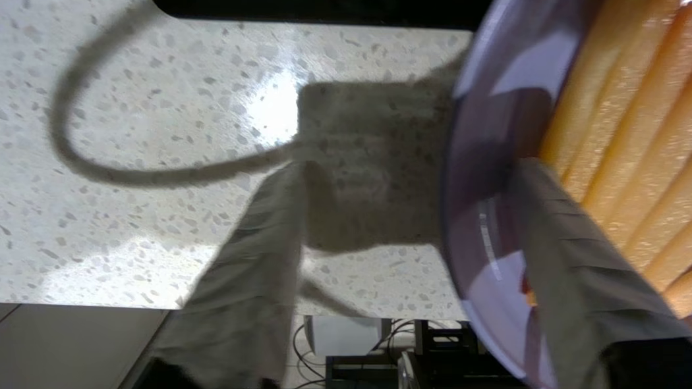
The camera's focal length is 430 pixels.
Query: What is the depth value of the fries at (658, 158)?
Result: 4.5 inches
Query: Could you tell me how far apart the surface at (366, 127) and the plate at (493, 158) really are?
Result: 1.5 inches
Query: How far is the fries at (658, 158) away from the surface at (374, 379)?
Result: 48.5 inches
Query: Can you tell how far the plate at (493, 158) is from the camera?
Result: 4.7 inches
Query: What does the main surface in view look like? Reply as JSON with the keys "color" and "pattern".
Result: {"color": "white", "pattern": "speckled"}
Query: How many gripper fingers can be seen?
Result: Two fingers
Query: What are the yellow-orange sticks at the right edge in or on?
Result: A pale purple dish
